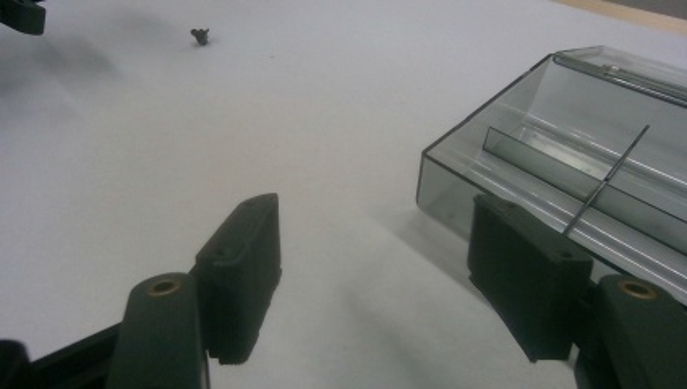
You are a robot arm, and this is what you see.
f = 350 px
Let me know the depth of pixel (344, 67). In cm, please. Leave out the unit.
29.2
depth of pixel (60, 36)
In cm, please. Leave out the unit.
35.9
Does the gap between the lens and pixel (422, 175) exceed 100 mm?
Yep
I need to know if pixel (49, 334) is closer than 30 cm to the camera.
Yep
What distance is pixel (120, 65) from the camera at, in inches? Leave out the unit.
12.3
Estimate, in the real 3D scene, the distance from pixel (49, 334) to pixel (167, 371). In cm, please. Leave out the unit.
15.5
